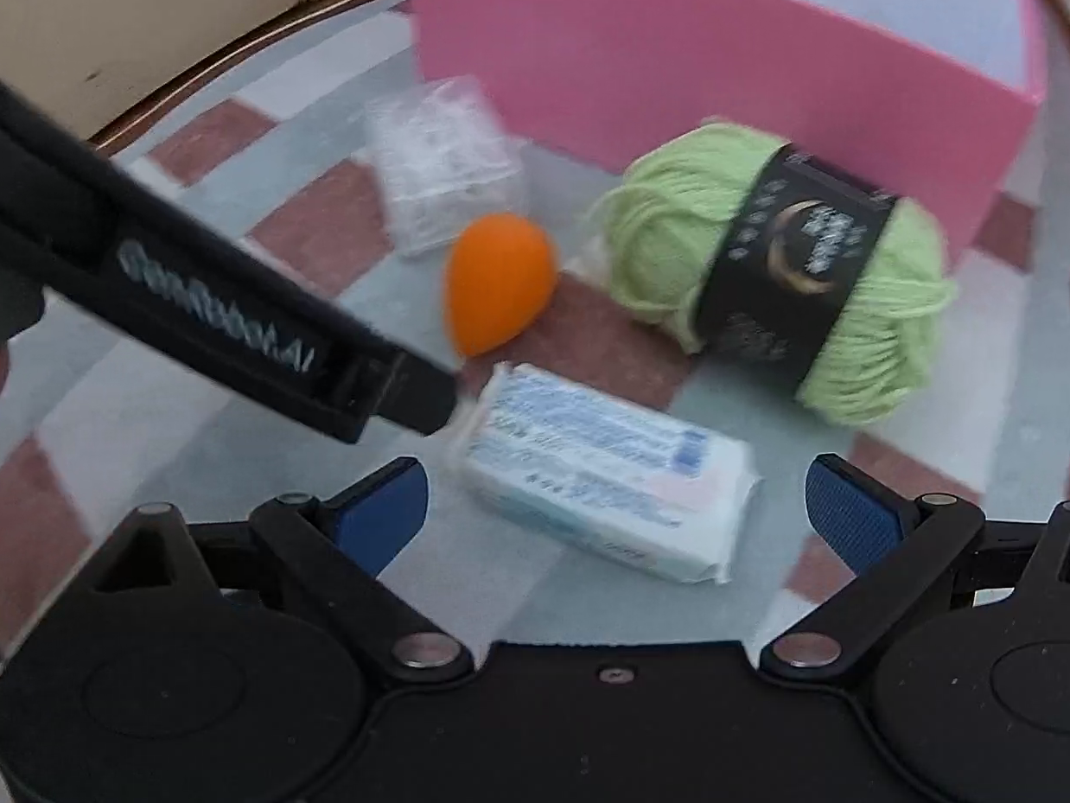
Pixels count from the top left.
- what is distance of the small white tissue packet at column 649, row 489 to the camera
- 18.1 centimetres.
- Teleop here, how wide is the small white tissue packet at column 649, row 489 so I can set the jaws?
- 4.6 centimetres.
